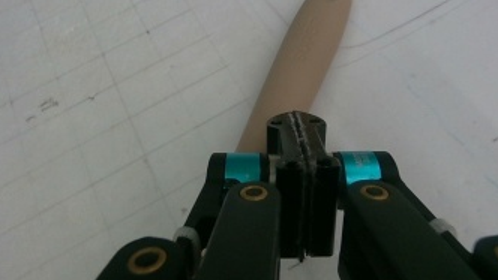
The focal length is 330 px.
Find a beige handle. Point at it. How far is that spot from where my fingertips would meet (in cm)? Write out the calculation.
Where the fingertips would meet: at (285, 147), depth ≈ 11.2 cm
Beige handle: at (305, 57), depth ≈ 13.0 cm
Forward = object depth - fingertip depth = 13.0 - 11.2 = 1.8 cm
Right of the fingertips ≈ 0.9 cm
Down from the fingertips ≈ -3.5 cm
Total distance = √(forward² + right² + down²) = √(1.8² + 0.9² + (-3.5)²) = 4.0 cm
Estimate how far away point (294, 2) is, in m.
0.153
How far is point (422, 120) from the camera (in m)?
0.125
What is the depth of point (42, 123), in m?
0.143
